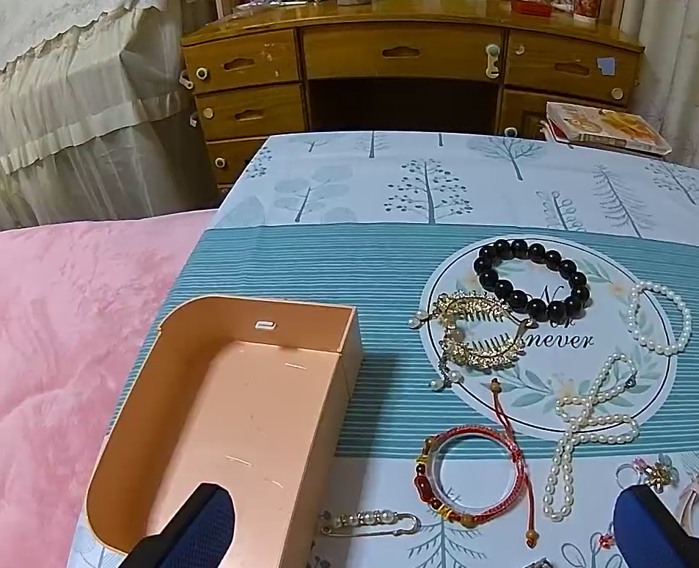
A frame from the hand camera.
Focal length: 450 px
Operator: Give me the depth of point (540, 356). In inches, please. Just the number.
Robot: 11.4
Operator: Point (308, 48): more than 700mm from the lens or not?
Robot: Yes.
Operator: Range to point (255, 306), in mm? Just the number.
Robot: 294
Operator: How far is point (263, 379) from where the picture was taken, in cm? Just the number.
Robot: 30.2
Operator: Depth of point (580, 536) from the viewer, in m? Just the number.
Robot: 0.196
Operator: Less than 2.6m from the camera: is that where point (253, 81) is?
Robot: Yes.
